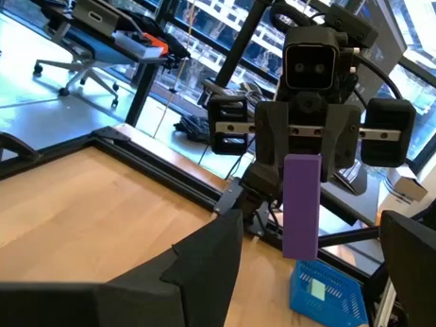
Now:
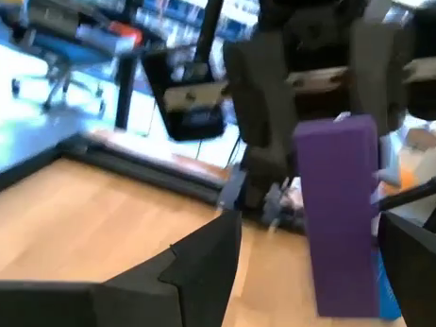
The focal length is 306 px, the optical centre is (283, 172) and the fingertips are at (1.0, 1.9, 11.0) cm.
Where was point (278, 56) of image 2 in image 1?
[285, 114]
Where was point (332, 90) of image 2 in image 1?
[317, 138]
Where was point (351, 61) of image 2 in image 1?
[325, 124]
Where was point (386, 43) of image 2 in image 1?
[345, 117]
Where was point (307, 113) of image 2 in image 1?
[296, 149]
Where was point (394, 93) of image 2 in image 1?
[350, 145]
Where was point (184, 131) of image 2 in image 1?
[221, 148]
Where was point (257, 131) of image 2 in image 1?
[267, 154]
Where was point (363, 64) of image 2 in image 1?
[330, 127]
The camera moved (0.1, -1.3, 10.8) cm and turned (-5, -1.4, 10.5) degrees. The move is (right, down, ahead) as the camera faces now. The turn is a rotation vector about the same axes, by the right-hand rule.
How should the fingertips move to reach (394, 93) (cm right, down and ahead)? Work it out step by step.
Same point in image 1: (350, 145)
Lens distortion: small
Without the rotation = (350, 145) rotated by (5, 1.4, -10.5) degrees = (350, 105)
Disparity in x = 350 - 394 = -44 px
Pixels from centre = 350 - 283 = 67 px
Depth = (focal length · move right - pixels from centre · move ahead) / disparity = (306 · 0.1 - 67 · 10.8) / (-44) = (30.6 - 723.6) / (-44) = -693 / (-44) = 15.8 cm
Right of the camera = (x - centre x) · depth / focal length = (394 - 283) · 15.8 / 306 = 5.7 cm
Down from the camera = (y - centre y) · depth / focal length = (93 - 172) · 15.8 / 306 = -4.1 cm
From the fingertips = (right, down, depth) - fingertips = (5.7, -4.1, 15.8) - (1.0, 1.9, 11.0) = (4.7, -6.0, 4.8) cm
Between the fingers? no
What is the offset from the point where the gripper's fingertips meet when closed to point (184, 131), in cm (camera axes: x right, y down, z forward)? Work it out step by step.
Same point in image 1: (221, 148)
Lens distortion: small
Without the rotation = (221, 148) rotated by (5, 1.4, -10.5) degrees = (222, 132)
Disparity in x = 222 - 184 = 38 px
Pixels from centre = 222 - 283 = -61 px
Depth = (focal length · move right - pixels from centre · move ahead) / disparity = (306 · 0.1 - (-61) · 10.8) / 38 = (30.6 - (-658.8)) / 38 = 689.4 / 38 = 18.1 cm
Right of the camera = (x - centre x) · depth / focal length = (184 - 283) · 18.1 / 306 = -5.9 cm
Down from the camera = (y - centre y) · depth / focal length = (131 - 172) · 18.1 / 306 = -2.4 cm
From the fingertips = (right, down, depth) - fingertips = (-5.9, -2.4, 18.1) - (1.0, 1.9, 11.0) = (-6.9, -4.3, 7.1) cm
Between the fingers? no
